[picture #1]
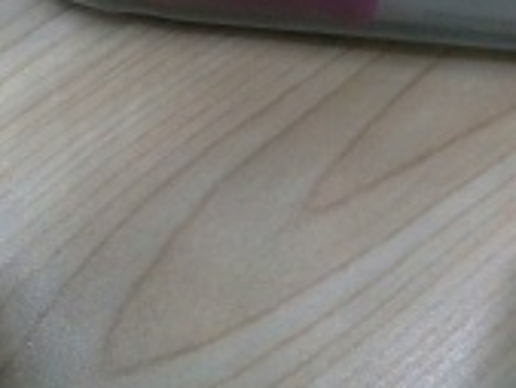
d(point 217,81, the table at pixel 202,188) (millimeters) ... 21
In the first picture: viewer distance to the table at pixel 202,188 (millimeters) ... 109
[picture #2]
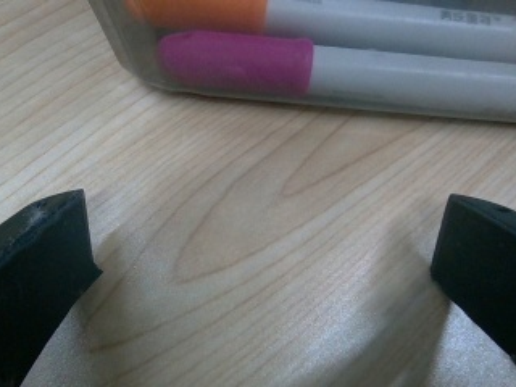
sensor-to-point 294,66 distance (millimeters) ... 105
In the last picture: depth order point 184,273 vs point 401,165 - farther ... point 401,165
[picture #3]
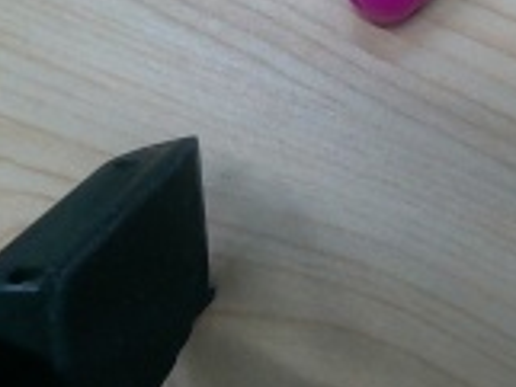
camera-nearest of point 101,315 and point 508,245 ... point 101,315
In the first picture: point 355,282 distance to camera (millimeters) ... 104
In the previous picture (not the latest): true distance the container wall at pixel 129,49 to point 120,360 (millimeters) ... 91
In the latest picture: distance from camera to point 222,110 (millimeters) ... 120
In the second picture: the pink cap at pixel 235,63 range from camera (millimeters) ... 105
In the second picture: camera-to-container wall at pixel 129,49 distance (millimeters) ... 107
